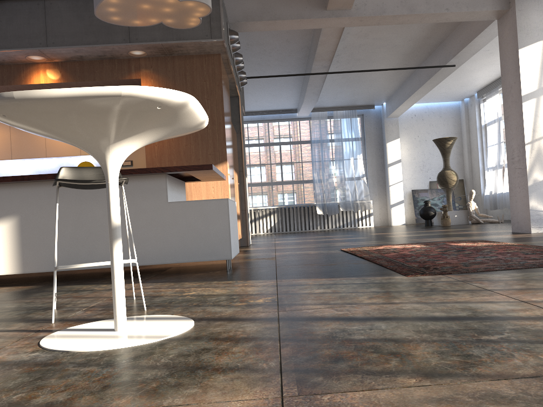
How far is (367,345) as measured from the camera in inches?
62.2

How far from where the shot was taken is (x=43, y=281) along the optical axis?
458cm

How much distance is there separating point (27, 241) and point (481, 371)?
4.10m

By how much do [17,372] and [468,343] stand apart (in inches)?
57.7

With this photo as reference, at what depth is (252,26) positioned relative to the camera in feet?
23.8

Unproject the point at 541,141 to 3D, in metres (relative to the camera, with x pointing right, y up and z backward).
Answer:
(3.94, 0.91, -6.83)

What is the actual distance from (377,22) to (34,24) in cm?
475

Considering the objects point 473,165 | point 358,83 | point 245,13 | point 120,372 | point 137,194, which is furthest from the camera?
point 473,165

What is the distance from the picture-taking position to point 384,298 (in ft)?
7.91

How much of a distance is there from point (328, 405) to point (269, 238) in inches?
411

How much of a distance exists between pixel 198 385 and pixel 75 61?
6.21m

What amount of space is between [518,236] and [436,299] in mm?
4717

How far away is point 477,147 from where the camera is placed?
48.7ft

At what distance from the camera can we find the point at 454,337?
160cm

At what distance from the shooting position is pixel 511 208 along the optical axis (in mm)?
7334

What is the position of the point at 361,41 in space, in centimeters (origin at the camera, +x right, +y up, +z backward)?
(185, 332, -980)

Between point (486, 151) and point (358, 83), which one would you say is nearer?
point (358, 83)

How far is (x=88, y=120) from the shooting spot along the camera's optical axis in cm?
185

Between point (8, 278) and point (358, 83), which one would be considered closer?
point (8, 278)

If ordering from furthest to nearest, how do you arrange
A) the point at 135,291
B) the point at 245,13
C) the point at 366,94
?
1. the point at 366,94
2. the point at 245,13
3. the point at 135,291

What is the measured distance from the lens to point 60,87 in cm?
673

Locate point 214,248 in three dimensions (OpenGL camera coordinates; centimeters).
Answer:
(-51, -40, -431)

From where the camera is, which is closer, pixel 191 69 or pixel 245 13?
pixel 191 69
